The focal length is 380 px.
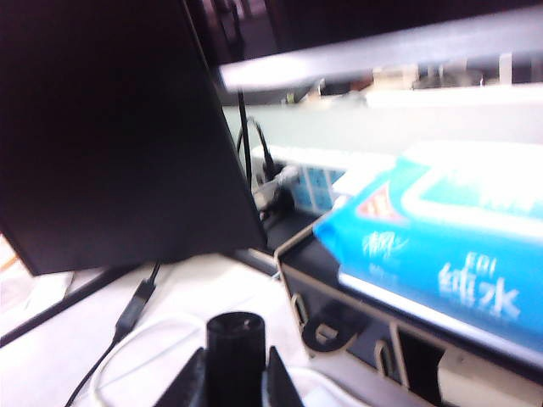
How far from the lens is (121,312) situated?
19.87 inches

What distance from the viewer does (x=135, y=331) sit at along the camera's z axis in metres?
0.454

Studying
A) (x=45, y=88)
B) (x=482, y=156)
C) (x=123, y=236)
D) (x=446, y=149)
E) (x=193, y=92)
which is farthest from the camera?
(x=123, y=236)

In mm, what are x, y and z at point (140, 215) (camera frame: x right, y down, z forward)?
(-163, 16, 463)

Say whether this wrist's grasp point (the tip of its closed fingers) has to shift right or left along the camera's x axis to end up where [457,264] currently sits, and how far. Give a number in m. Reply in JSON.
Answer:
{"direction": "right", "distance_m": 0.099}

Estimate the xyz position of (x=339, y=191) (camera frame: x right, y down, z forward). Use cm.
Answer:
(7.5, -1.3, 45.9)

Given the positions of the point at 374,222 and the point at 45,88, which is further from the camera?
the point at 45,88

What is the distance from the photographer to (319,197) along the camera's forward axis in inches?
22.26

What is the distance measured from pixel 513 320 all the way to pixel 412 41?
0.152 m

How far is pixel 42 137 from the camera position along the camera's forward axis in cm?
42.9

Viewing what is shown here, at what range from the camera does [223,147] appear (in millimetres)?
395

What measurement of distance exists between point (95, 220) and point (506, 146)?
1.449 ft

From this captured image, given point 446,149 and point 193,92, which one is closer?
point 446,149

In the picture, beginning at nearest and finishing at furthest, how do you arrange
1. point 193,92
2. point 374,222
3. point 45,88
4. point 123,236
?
point 374,222 → point 193,92 → point 45,88 → point 123,236

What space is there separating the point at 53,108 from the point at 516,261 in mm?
433

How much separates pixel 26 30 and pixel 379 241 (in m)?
0.384

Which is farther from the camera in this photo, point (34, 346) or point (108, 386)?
point (34, 346)

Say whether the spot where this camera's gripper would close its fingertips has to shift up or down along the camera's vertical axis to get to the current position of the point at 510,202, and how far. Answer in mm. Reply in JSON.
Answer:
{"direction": "up", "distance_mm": 37}

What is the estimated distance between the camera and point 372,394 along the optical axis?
30.9cm

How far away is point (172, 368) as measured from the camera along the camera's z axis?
1.287 ft

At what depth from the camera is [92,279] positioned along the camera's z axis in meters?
0.590

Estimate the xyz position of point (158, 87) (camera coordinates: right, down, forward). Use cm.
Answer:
(-11.5, -11.1, 37.7)

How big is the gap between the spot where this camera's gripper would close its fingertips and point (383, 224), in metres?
0.152

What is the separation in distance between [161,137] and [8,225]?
0.912 feet

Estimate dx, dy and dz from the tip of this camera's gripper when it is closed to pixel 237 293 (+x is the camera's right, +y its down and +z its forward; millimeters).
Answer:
(-39, 75, 377)

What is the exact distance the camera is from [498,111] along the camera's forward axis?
1.172ft

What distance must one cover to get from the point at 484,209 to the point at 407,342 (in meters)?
0.093
